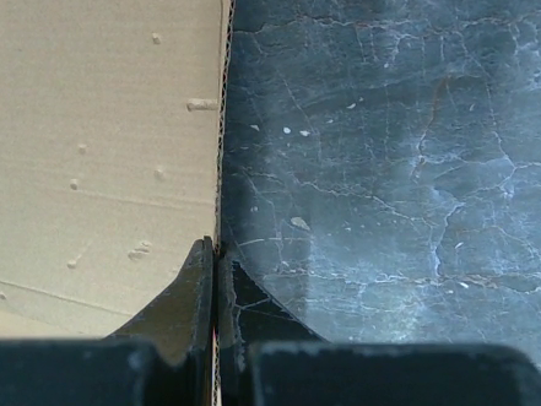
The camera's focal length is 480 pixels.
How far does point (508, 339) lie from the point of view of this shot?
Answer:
That's 22.6 centimeters.
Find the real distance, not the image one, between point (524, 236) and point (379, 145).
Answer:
approx 6.7 centimeters
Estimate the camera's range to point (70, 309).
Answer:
It's about 22.2 centimeters away.
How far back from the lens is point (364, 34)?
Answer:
I'd estimate 17.0 centimeters.
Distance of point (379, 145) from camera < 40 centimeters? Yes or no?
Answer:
Yes.
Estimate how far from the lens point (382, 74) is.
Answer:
I'd estimate 17.6 centimeters.
